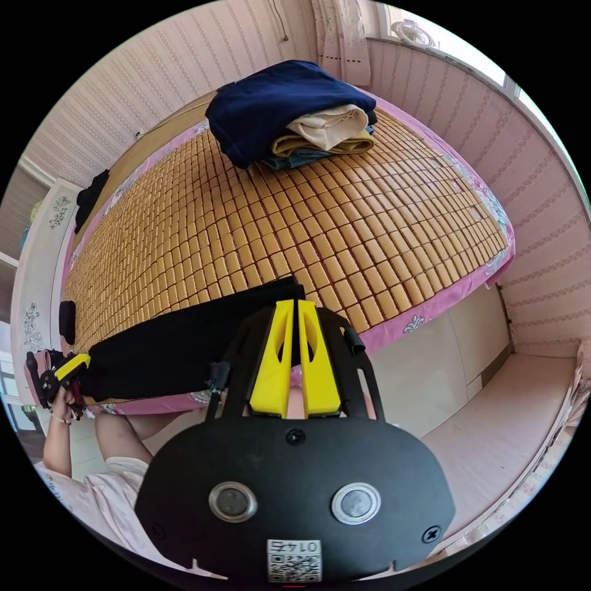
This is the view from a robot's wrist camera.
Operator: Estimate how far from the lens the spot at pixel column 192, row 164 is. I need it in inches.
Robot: 12.7
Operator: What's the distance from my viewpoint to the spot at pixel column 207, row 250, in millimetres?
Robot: 257
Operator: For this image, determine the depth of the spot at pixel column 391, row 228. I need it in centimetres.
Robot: 22.0
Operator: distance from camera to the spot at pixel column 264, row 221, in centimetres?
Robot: 25.1
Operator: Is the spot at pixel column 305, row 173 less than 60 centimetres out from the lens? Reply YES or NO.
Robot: YES
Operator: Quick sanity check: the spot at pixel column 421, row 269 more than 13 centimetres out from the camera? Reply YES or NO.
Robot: YES
